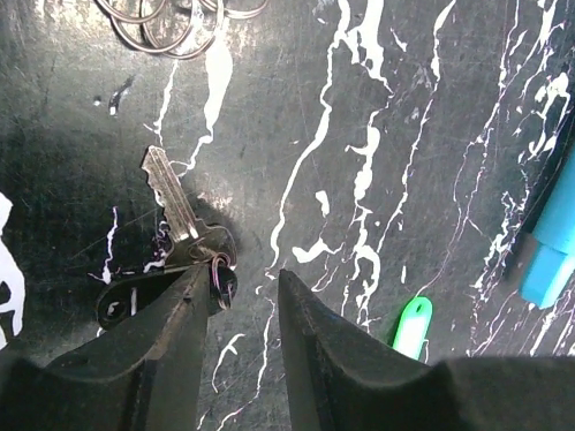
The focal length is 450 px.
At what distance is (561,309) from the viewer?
1.114 ft

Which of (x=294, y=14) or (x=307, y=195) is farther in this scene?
(x=307, y=195)

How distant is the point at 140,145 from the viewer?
12.6 centimetres

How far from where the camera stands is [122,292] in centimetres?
13.9

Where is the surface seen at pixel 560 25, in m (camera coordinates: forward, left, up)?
(0.214, -0.122, 0.085)

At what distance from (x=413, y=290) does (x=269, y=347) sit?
8.3 centimetres

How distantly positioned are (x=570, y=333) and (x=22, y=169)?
401mm

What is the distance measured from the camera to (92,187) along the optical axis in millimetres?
123

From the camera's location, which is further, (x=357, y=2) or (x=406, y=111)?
(x=406, y=111)

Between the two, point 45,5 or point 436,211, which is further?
point 436,211

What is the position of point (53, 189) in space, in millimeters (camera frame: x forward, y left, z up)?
(117, 63, 7)

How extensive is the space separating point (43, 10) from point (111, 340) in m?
0.078

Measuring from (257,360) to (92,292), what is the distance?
0.258ft

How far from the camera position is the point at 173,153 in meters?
0.133

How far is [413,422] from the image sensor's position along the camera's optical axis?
0.041 meters

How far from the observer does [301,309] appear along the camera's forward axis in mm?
104

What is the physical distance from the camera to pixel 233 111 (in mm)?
139
